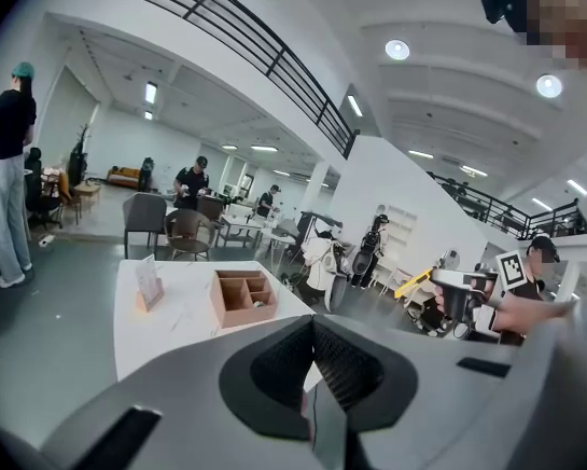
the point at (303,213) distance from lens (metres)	3.37
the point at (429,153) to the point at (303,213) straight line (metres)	7.08
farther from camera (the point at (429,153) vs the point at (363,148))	point at (429,153)
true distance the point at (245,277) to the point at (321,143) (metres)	3.54
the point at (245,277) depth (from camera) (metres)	0.63
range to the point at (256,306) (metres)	0.51
